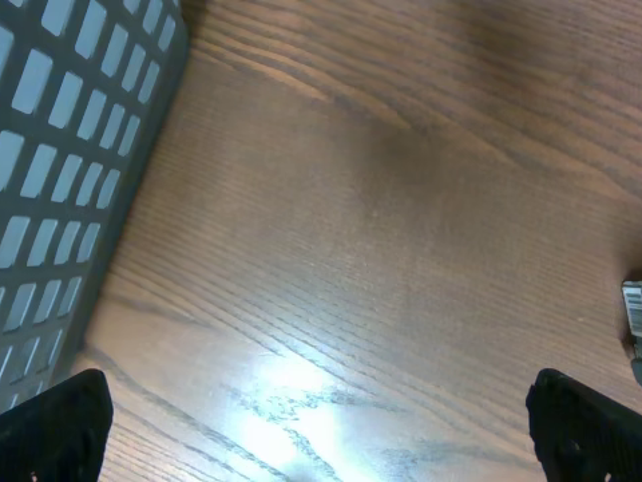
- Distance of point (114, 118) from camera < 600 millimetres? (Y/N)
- Y.
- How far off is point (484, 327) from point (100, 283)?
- ~275 millimetres.
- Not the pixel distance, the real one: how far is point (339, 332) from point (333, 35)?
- ~213 millimetres.
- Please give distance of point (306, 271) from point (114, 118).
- ~155 millimetres.
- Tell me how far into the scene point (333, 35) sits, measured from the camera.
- ~315 millimetres.
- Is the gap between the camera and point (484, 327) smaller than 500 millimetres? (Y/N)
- Y.
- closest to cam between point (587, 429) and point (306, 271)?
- Point (587, 429).
